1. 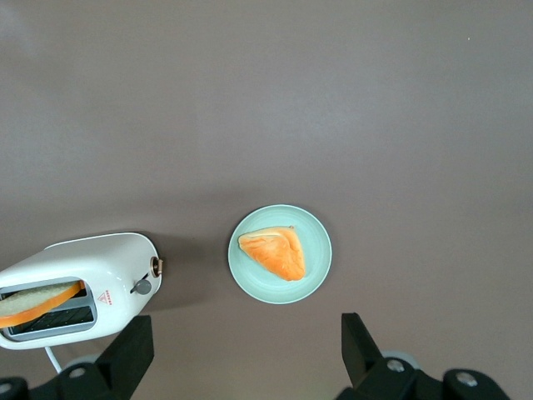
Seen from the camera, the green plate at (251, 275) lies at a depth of 0.637 m.
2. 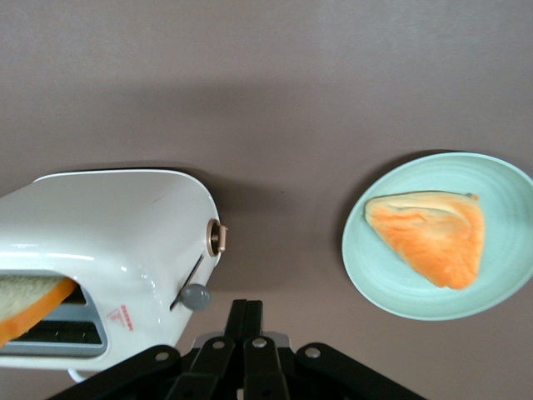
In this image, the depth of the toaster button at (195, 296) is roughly 0.250 m.
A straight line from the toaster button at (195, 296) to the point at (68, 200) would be 0.148 m long.
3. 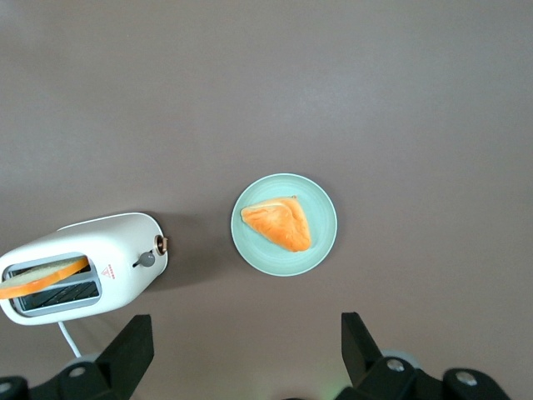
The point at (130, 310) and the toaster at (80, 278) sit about 0.212 m from each other.
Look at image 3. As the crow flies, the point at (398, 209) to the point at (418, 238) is 0.073 m.
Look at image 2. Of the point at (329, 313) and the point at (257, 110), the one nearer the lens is the point at (257, 110).
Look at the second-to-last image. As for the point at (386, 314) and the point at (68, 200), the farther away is the point at (386, 314).
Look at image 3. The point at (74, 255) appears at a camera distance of 0.483 m.
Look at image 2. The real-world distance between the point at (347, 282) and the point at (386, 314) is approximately 0.071 m.
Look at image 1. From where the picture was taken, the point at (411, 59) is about 0.589 m away.
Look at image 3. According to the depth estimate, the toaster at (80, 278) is 0.491 m from the camera.
